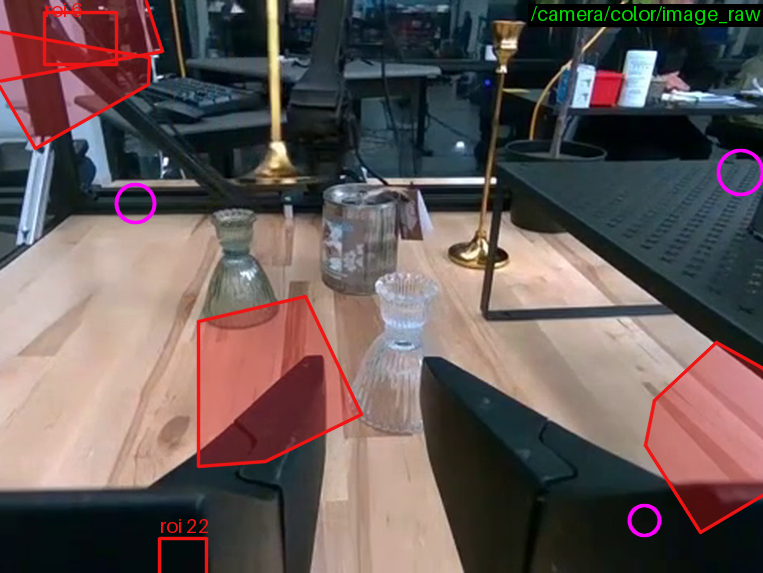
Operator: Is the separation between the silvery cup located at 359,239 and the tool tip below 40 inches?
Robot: Yes
